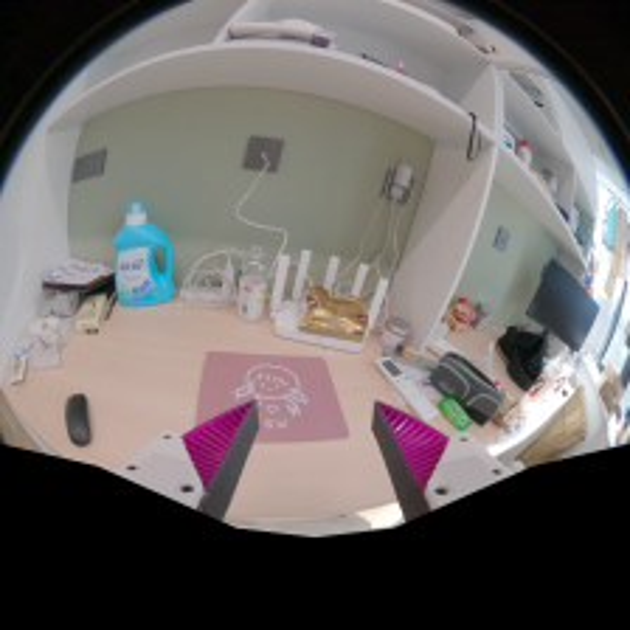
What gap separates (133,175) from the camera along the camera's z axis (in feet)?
1.49

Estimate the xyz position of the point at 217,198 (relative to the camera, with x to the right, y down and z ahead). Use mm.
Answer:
(-254, -302, 556)

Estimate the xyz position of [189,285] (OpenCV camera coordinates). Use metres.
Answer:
(-0.363, -0.083, 0.644)

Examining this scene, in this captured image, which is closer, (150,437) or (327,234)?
(150,437)

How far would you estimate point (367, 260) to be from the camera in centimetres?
72.2

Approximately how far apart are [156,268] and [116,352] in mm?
261

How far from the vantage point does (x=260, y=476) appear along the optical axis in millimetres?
294

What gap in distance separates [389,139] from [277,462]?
2.571 ft

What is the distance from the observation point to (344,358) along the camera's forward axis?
0.58m

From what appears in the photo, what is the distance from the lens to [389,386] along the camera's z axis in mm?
521

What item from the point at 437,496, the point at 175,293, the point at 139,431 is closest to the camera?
the point at 437,496

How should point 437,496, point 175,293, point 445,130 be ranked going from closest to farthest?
point 437,496, point 445,130, point 175,293

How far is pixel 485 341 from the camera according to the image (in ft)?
2.79

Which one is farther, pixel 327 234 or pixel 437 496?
pixel 327 234

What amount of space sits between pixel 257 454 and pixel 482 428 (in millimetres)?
514

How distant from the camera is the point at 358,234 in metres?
0.68

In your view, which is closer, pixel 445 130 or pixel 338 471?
pixel 338 471

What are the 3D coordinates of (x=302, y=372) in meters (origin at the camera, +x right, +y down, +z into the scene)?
(-0.027, 0.121, 0.502)

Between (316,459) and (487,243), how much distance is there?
0.94 m

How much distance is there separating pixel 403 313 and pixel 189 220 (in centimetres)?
66.4

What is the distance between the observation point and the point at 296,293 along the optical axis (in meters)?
0.67

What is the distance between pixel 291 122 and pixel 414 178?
0.38 metres

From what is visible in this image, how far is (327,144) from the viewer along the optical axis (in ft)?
1.72
